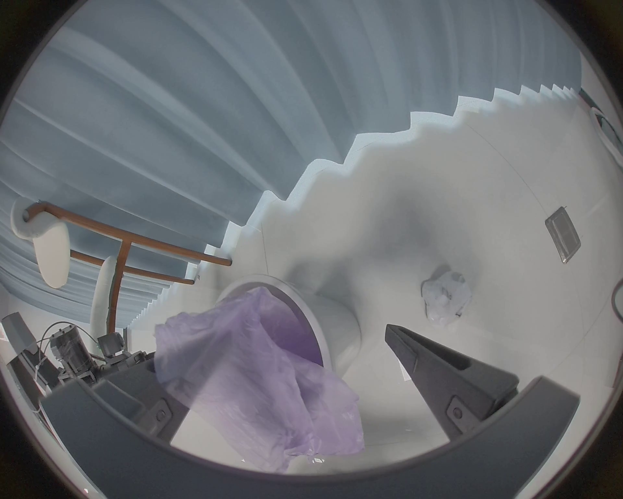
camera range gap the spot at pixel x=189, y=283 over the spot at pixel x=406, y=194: 370mm
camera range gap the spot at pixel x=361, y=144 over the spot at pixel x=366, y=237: 63mm
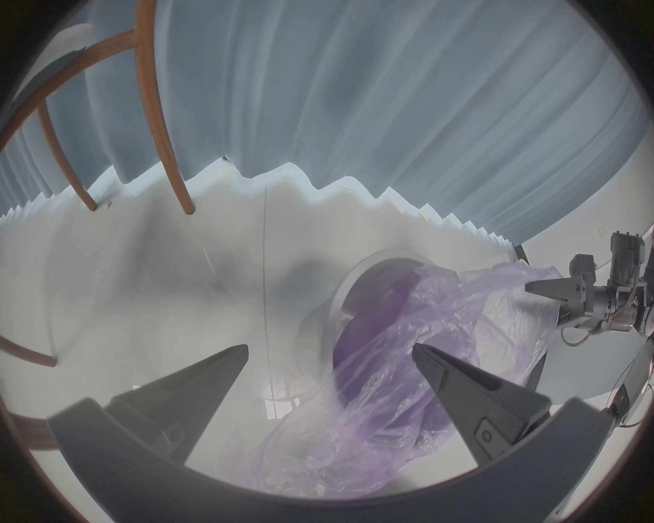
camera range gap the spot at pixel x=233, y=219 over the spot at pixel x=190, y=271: 78mm
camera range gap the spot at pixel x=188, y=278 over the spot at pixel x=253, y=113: 45mm
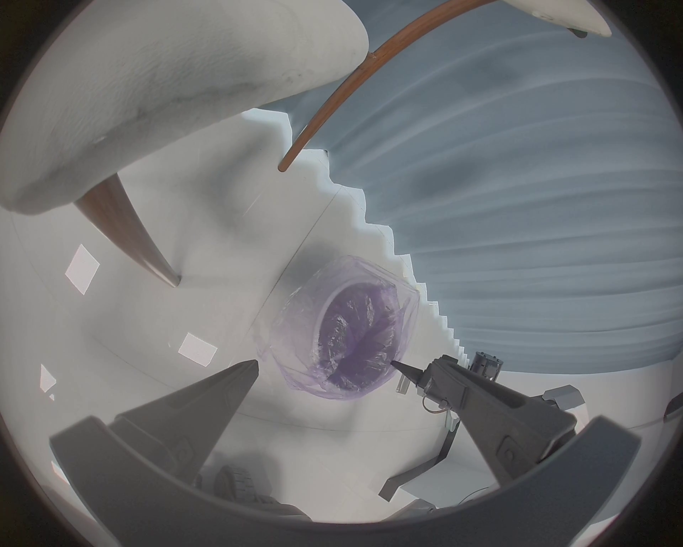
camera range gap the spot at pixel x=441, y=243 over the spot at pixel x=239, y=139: 206mm
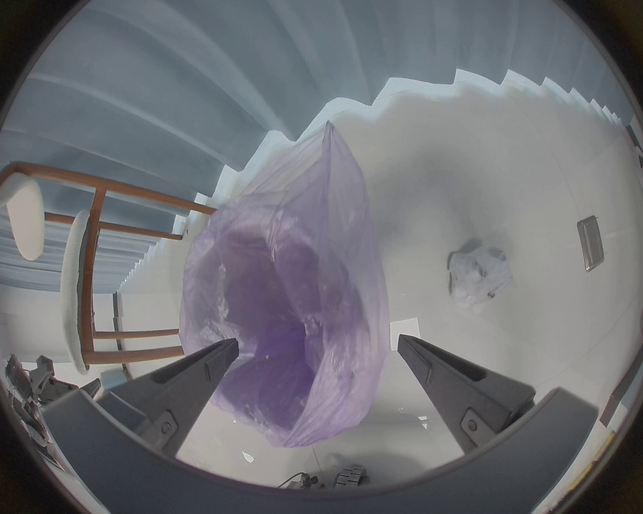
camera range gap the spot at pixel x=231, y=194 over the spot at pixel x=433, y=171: 235mm
